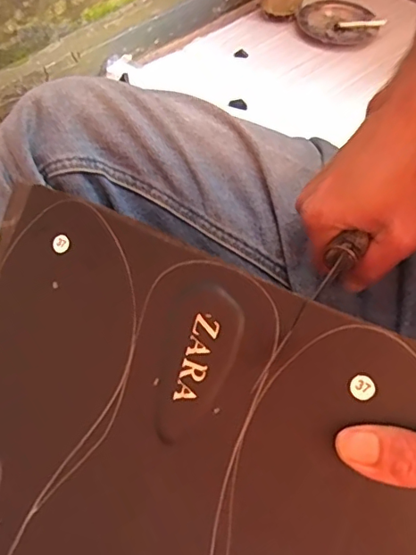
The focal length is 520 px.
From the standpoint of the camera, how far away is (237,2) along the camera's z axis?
31.15 inches

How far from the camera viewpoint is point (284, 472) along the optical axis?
0.842ft

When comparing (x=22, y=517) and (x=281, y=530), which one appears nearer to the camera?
(x=281, y=530)

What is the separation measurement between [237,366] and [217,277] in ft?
0.149

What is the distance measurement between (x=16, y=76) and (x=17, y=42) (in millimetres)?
44

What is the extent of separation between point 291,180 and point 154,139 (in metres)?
0.105

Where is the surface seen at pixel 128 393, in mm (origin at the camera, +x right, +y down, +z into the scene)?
(-43, 62, 281)

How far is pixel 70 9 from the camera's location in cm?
64.4

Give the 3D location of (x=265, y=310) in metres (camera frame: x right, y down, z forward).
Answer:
(0.028, 0.016, 0.262)

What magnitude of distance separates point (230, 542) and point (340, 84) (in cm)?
62.7

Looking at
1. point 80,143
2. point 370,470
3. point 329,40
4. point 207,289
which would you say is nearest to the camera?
point 370,470

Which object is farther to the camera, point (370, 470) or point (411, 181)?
point (411, 181)

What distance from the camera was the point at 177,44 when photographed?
745 mm

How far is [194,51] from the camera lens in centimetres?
74.5

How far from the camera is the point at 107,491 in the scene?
0.914ft

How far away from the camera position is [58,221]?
29.9 centimetres

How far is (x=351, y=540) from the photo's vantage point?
0.809 ft

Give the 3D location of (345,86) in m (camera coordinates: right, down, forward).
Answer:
(0.186, -0.261, 0.715)

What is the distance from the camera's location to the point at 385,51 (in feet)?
2.501

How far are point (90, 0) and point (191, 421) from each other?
603mm

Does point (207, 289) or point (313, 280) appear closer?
point (207, 289)

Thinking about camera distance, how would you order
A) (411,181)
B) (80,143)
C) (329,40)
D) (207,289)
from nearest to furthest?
(207,289) → (411,181) → (80,143) → (329,40)
